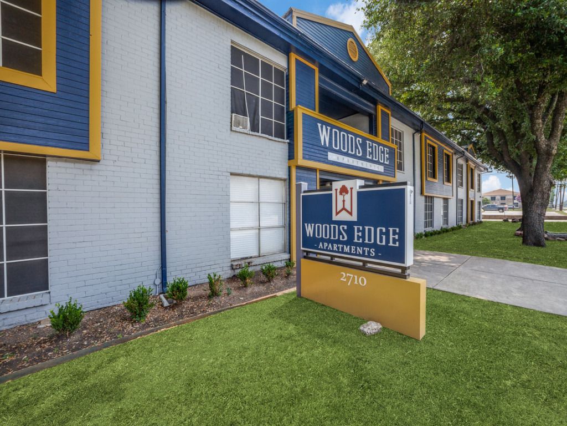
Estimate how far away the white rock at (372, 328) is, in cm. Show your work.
Edge pixels: (359, 328), (382, 328)
True span ≈ 30.6 cm
Span in the image = 382 − 359 = 23 px
Focal length ≈ 230 px
Depth = focal length × true span ÷ span in the image = 230 × 30.6 ÷ 23 = 306.0 cm
